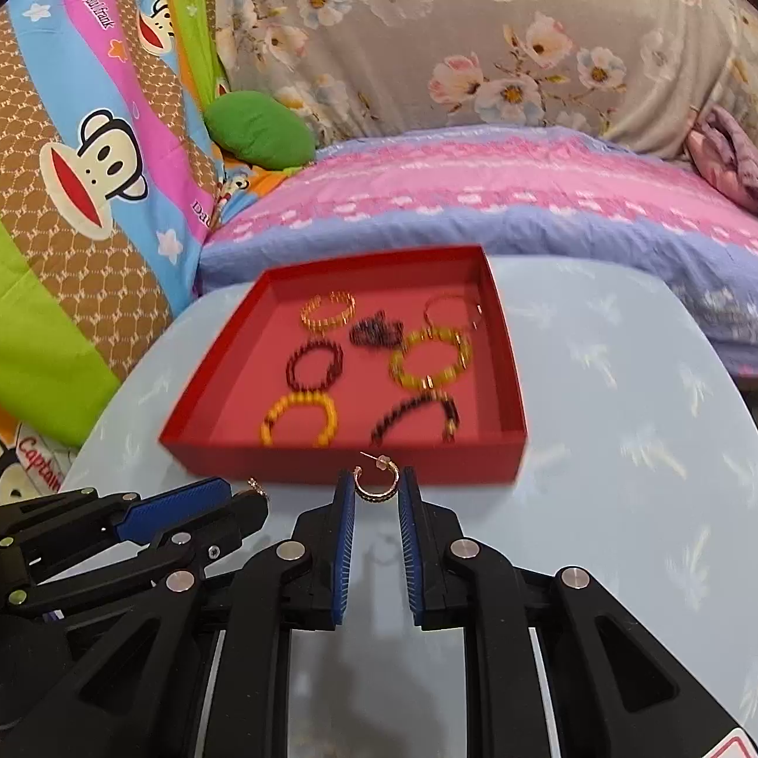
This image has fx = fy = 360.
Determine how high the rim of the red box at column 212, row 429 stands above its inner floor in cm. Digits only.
4.9
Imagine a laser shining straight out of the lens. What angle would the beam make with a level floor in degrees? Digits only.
43
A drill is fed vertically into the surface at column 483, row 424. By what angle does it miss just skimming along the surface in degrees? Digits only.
88
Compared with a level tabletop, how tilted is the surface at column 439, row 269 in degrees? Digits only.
87
